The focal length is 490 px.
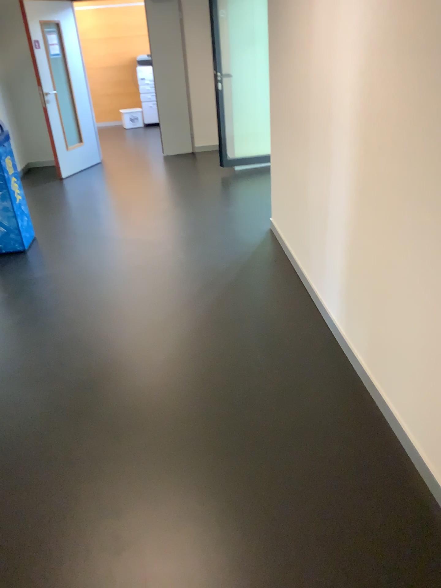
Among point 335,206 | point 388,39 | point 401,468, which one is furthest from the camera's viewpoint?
point 335,206

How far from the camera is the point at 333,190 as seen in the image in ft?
8.01

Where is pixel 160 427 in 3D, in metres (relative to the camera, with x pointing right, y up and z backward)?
(-0.27, -0.59, -2.14)

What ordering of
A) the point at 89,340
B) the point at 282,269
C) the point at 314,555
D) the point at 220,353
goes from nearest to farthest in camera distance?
the point at 314,555
the point at 220,353
the point at 89,340
the point at 282,269

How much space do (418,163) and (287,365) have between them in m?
1.23

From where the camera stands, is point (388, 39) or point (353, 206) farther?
point (353, 206)

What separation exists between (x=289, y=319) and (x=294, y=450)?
39.6 inches

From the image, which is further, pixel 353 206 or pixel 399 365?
pixel 353 206

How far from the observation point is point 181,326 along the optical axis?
2863 millimetres

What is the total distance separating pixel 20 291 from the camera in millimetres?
3428

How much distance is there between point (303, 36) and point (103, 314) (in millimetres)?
1974

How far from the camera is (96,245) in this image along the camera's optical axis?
13.4ft

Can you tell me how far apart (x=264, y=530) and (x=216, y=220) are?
3.07 metres

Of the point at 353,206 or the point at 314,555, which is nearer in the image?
the point at 314,555

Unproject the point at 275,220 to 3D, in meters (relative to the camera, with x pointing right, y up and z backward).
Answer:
(0.43, 0.57, -3.85)

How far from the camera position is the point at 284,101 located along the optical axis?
3.22 m

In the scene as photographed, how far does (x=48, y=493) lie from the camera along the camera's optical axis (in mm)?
1865

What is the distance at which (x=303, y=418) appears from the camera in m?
2.13

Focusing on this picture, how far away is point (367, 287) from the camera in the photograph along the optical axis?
6.98 feet

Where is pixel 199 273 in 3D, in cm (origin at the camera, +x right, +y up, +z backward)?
(-15, 13, -346)

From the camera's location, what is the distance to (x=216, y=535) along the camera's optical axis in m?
1.66

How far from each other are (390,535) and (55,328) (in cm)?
213

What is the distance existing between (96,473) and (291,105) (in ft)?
7.80
